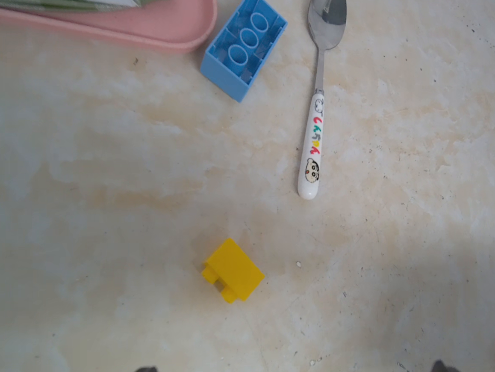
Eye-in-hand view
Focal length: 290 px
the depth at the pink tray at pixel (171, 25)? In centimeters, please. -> 18.6 centimeters.
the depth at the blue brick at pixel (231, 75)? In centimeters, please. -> 18.1 centimeters.
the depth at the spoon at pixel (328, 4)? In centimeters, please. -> 24.0 centimeters.
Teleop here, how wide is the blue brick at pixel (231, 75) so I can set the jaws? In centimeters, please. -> 3.7 centimeters.
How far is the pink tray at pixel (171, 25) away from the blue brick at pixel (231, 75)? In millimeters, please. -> 52 millimeters.
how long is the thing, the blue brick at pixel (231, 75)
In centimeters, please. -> 6.7 centimeters.
